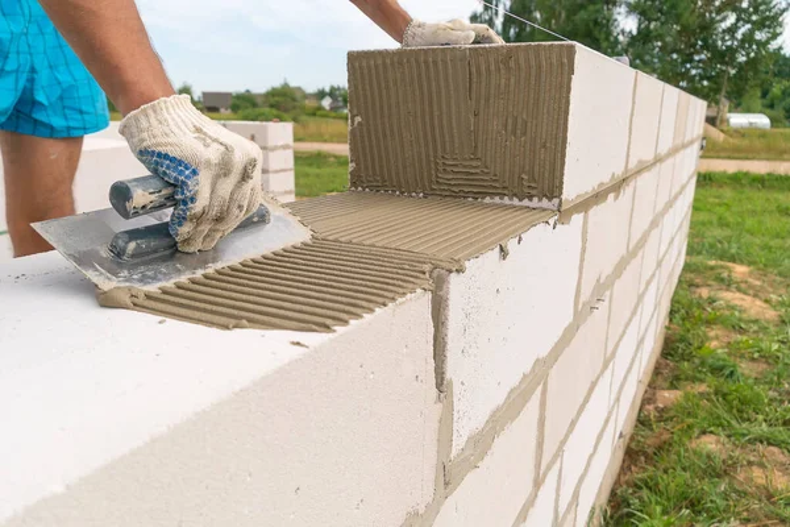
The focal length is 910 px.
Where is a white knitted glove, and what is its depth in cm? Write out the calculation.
Pixel: (196, 169)
Opposite edges: (152, 103), (236, 225)
Size in the image = √((236 - 152)² + (225 - 103)²) = 148 px
Physical size ≈ 15.9 cm
Depth = focal length × physical size / size in the image = 910 × 15.9 / 148 = 97.8 cm
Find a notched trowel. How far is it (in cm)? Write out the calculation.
Pixel: (149, 239)
Opposite edges: (46, 239), (307, 236)
Size in the image = √((307 - 46)² + (239 - 236)²) = 261 px
Physical size ≈ 27.2 cm
Depth = focal length × physical size / size in the image = 910 × 27.2 / 261 = 94.8 cm
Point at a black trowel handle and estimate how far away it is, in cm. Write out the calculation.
Pixel: (163, 237)
Opposite edges: (109, 249), (270, 216)
Size in the image = √((270 - 109)² + (249 - 216)²) = 164 px
Physical size ≈ 17.1 cm
Depth = focal length × physical size / size in the image = 910 × 17.1 / 164 = 94.9 cm
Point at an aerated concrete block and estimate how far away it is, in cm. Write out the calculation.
Pixel: (506, 319)
Opposite edges: (453, 453), (577, 216)
Size in the image = √((577 - 453)² + (453 - 216)²) = 267 px
Physical size ≈ 34.5 cm
Depth = focal length × physical size / size in the image = 910 × 34.5 / 267 = 117.6 cm
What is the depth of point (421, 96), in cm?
144.8
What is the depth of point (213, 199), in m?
0.966
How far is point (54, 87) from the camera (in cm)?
170.1
